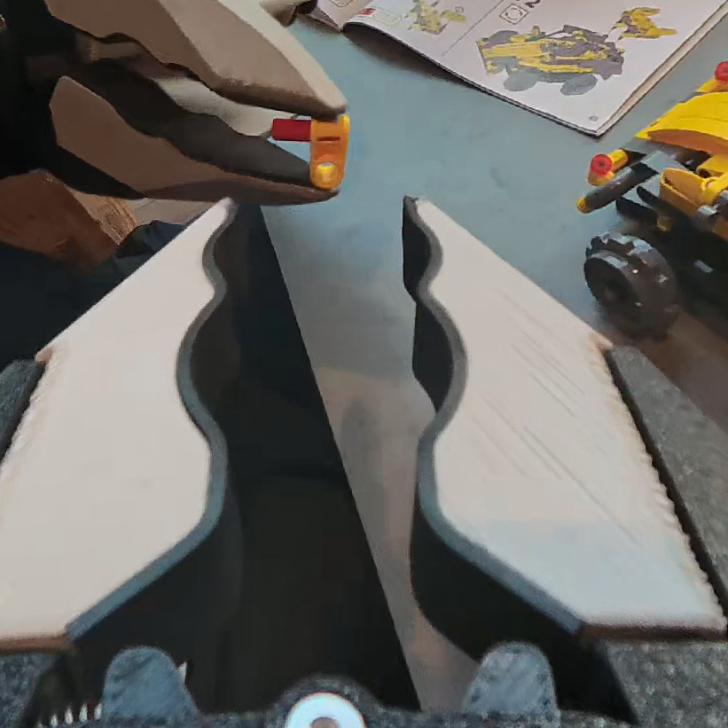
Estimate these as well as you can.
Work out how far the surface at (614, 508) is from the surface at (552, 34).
33.9 centimetres

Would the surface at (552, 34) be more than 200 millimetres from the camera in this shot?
yep

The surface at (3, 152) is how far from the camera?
43.2 centimetres

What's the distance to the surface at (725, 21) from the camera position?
32.8 centimetres

